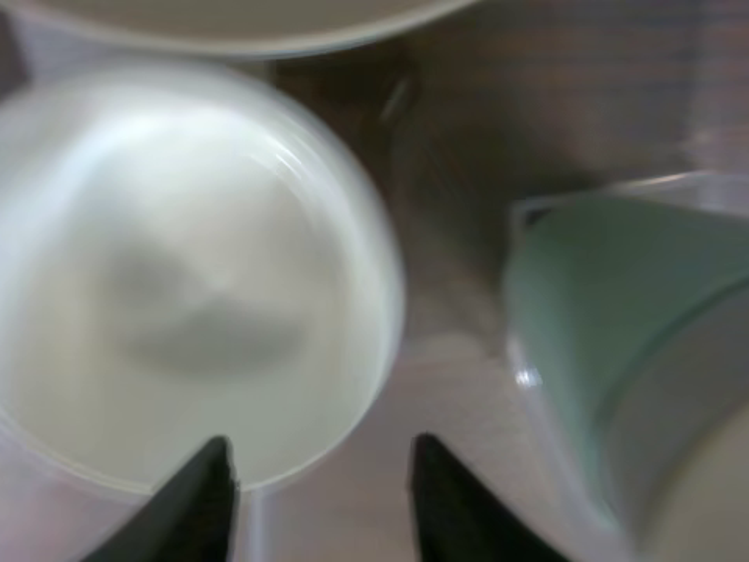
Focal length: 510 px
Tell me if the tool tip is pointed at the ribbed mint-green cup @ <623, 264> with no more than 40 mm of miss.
no
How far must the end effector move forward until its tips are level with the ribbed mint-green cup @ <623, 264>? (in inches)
The ribbed mint-green cup @ <623, 264>: 1.3 in.
